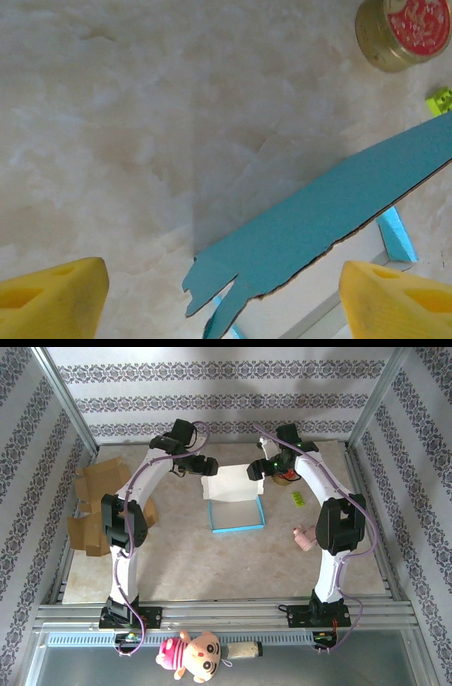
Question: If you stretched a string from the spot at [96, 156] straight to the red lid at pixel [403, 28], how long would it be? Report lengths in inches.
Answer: 12.9

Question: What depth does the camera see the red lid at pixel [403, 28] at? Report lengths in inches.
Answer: 11.2

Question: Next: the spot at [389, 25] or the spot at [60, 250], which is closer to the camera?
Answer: spot at [60, 250]

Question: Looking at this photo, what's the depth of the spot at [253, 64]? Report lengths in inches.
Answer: 10.9

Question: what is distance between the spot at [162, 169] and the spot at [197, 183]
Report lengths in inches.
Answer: 1.3

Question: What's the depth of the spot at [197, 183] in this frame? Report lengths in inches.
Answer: 10.1

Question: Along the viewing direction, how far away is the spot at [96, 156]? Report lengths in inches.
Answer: 9.1

